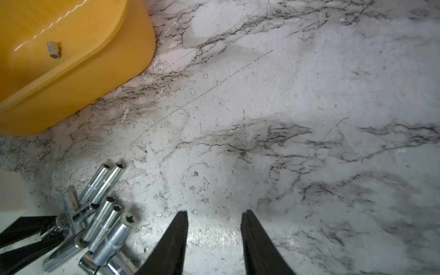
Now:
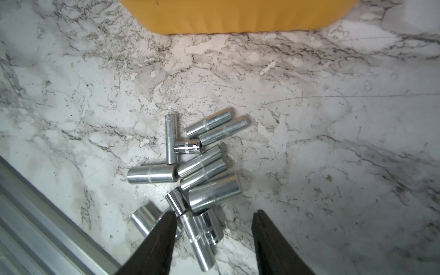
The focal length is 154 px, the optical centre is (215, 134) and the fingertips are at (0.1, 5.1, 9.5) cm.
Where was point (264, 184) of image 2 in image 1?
[155, 206]
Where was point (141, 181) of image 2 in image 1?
[55, 265]
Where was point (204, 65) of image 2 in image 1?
[81, 137]
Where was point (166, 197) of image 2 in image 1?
[79, 267]
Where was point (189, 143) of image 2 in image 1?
[84, 208]
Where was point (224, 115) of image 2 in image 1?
[101, 170]
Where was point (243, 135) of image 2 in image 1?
[126, 176]
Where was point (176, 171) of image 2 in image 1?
[81, 239]
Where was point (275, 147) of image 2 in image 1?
[151, 172]
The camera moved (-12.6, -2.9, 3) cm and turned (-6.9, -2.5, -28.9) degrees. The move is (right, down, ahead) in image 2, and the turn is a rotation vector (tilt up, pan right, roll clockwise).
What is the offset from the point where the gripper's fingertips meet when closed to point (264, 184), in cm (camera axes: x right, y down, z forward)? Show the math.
Same point in image 1: (155, 206)
Lens distortion: small
With the camera's turn undone = (155, 206) rotated by (6.9, 2.5, 28.9) degrees = (143, 150)
Parallax in x = 143 - 264 = -121 px
Pixels from centre = 143 - 215 = -72 px
Depth = (focal length × move right - pixels from centre × move ahead) / parallax = (154 × (-12.6) - (-72) × 3) / (-121) = (-1940.4 - (-216)) / (-121) = -1724.4 / (-121) = 14.3 cm
Right of the camera ≈ 4.6 cm
Down from the camera ≈ 4.3 cm
Offset = (right, down, depth) - fingertips = (4.6, 4.3, 14.3) - (0.1, 5.1, 9.5) = (4.5, -0.8, 4.8) cm
If I closed now, would that point be between the fingertips? no
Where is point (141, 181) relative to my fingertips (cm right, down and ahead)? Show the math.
Same point in image 1: (55, 265)
Lens distortion: small
With the camera's turn undone = (55, 265) rotated by (6.9, 2.5, 28.9) degrees = (42, 152)
Parallax in x = 42 - 141 = -99 px
Pixels from centre = 42 - 215 = -173 px
Depth = (focal length × move right - pixels from centre × move ahead) / parallax = (154 × (-12.6) - (-173) × 3) / (-99) = (-1940.4 - (-519)) / (-99) = -1421.4 / (-99) = 14.4 cm
Right of the camera ≈ -6.9 cm
Down from the camera ≈ 4.1 cm
Offset = (right, down, depth) - fingertips = (-6.9, 4.1, 14.4) - (0.1, 5.1, 9.5) = (-7.0, -1.0, 4.9) cm
If I closed now, would that point be between the fingertips? no
